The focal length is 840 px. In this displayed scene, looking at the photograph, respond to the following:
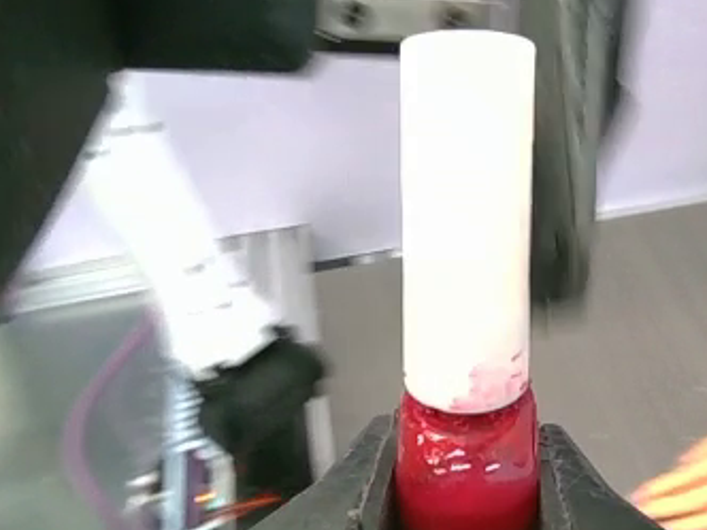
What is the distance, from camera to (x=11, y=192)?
0.118 m

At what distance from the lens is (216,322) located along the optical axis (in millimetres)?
548

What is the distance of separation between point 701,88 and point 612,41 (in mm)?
823

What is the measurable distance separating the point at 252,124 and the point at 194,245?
32.0 cm

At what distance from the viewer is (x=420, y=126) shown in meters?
0.093

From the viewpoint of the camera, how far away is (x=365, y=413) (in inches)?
27.56

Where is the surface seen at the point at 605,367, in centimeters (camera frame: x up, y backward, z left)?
(-8.8, -69.6, -21.8)

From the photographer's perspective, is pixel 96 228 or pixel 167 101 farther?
pixel 96 228

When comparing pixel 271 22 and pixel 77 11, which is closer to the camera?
pixel 77 11

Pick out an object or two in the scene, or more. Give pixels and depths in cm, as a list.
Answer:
- white cap [467, 213]: 9.4 cm
- red polish bottle [467, 509]: 10.3 cm

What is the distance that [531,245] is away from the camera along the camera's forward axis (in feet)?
0.340

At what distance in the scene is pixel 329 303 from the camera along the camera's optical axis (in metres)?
0.815

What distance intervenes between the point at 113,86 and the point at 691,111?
821 mm

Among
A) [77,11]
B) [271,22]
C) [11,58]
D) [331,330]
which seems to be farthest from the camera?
[331,330]

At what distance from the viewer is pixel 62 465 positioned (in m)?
0.710

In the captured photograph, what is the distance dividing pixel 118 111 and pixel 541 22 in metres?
0.437

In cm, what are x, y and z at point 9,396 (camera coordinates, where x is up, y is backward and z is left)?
(-11.8, -78.0, 29.9)

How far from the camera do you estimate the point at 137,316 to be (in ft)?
2.751
